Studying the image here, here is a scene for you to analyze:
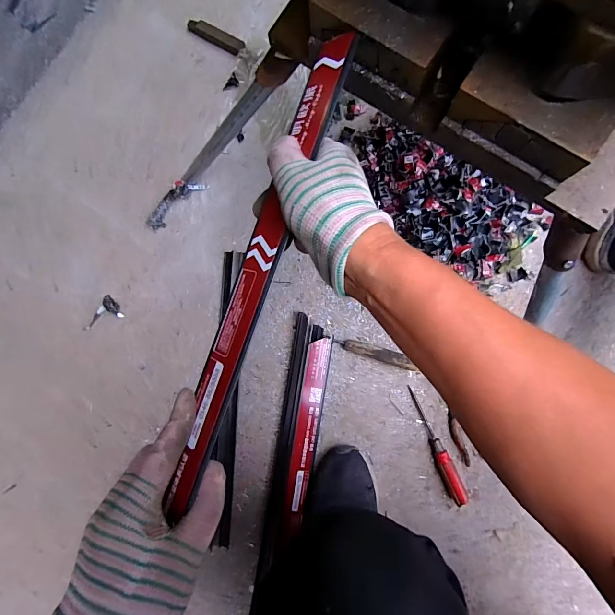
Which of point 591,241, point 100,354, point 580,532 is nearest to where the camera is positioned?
point 580,532

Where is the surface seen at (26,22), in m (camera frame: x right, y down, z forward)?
(-0.645, -0.653, 0.796)

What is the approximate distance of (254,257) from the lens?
28.1 cm

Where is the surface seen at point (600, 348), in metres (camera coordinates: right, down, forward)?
(0.495, 0.070, 0.587)

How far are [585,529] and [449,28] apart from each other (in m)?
0.343

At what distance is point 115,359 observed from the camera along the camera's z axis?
2.182 feet

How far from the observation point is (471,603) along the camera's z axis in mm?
571

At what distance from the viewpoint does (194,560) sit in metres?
0.233

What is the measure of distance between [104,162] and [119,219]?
12.4 centimetres

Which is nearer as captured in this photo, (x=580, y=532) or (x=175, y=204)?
(x=580, y=532)

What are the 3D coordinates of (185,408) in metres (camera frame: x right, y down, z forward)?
(-0.094, 0.077, 0.267)

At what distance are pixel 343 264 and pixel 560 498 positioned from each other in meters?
0.180

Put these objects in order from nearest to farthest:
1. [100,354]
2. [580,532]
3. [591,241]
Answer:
1. [580,532]
2. [591,241]
3. [100,354]

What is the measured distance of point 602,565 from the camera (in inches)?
7.25

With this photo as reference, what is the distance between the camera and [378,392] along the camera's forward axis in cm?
62.5

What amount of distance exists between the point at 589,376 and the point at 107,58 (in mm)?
936

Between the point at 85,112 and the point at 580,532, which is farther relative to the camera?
the point at 85,112

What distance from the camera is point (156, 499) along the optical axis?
0.775ft

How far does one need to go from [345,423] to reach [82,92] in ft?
2.744

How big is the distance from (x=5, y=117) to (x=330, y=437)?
3.155 ft

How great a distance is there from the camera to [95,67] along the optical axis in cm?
70.9

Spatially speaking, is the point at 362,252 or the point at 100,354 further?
the point at 100,354

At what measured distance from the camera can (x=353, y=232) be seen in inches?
8.75
